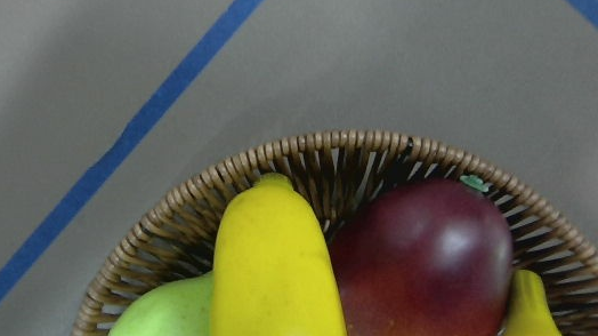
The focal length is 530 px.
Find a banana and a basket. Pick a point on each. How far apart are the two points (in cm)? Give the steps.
Banana: pixel (276, 317), depth ≈ 12.9 cm
Basket: pixel (338, 168), depth ≈ 21.8 cm
Offset in the image plane ≈ 4.1 cm
Depth offset = 21.8 - 12.9 = 8.9 cm
Straight-line distance = sqrt(offset in the image plane^2 + depth offset^2) = sqrt(4.1^2 + 8.9^2) = 9.8 cm
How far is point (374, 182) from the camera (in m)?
0.22
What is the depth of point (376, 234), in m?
0.18
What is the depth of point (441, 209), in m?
0.18
